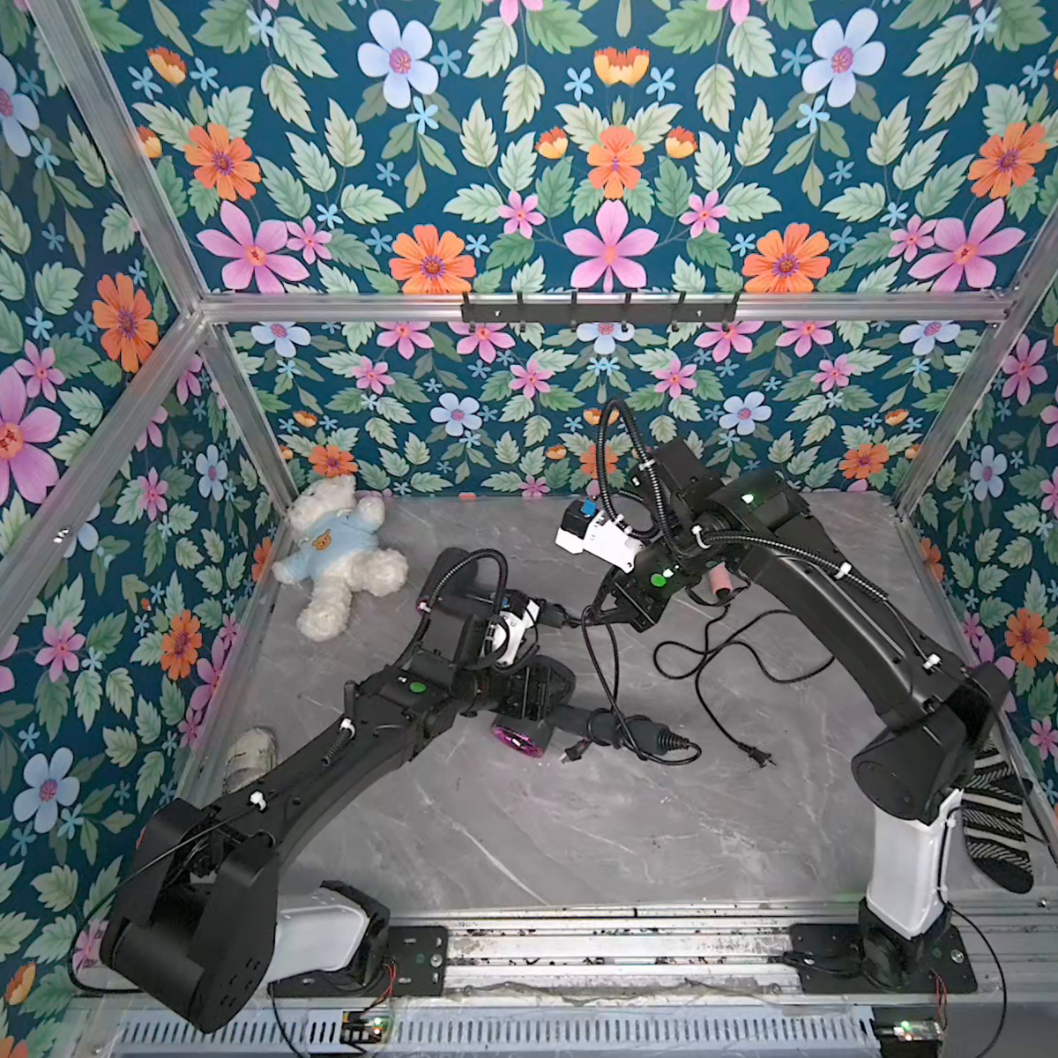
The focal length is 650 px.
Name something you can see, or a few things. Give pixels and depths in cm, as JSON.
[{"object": "white teddy bear blue shirt", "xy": [339, 550], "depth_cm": 105.2}]
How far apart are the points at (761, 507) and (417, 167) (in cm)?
63.0
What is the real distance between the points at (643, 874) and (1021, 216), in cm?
100.1
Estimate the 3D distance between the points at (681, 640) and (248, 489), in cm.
79.8
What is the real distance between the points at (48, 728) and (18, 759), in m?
0.044
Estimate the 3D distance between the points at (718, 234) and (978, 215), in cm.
34.5
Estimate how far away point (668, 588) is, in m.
0.658
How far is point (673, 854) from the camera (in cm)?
83.4
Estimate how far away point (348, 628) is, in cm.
102.2
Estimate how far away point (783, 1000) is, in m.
0.730
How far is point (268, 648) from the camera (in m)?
1.034
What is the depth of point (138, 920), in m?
0.425
